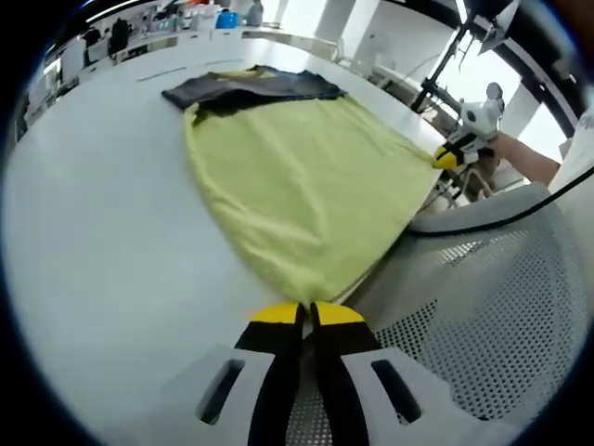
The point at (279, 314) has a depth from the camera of 10 cm.
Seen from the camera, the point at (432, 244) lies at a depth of 16 cm.
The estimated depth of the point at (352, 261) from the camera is 15 cm.
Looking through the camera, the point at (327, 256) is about 15 cm away.
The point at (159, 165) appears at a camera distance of 15 cm.
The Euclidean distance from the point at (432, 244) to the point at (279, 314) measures 15 cm.
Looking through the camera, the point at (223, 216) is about 14 cm away.
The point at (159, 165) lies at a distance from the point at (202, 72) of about 32 cm.
